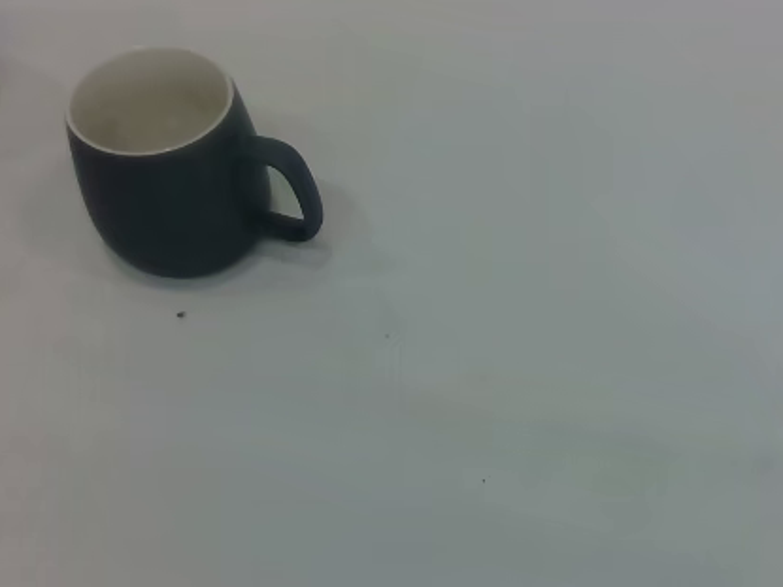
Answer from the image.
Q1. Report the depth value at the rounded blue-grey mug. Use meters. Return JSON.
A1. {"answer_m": 0.542}

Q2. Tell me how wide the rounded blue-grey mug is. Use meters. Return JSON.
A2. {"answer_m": 0.091}

